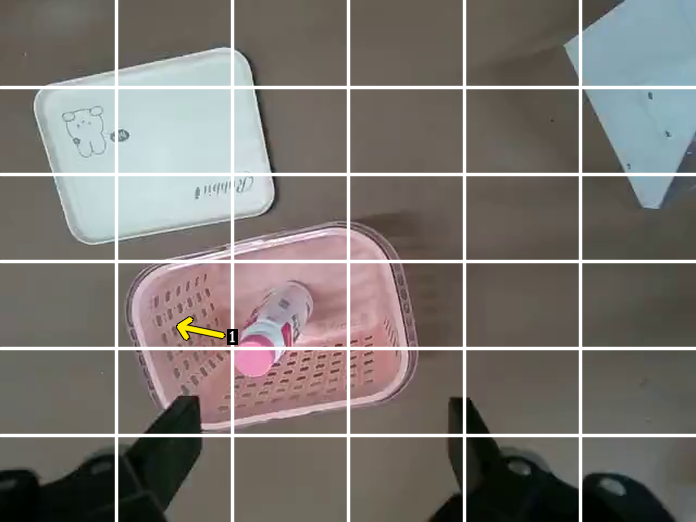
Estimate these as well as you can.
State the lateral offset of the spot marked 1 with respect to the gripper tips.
20.7 centimetres left
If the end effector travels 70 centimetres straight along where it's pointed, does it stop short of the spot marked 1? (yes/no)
No
